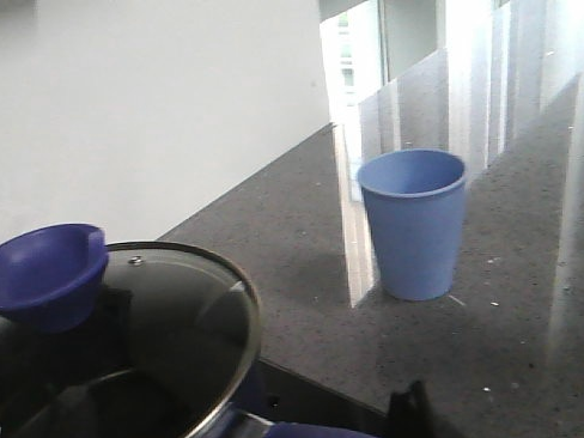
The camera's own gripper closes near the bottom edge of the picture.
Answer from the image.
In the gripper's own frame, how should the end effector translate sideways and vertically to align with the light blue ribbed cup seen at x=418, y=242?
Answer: 5.4 inches right and 2.8 inches down
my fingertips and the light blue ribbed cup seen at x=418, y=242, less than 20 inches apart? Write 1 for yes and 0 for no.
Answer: 1
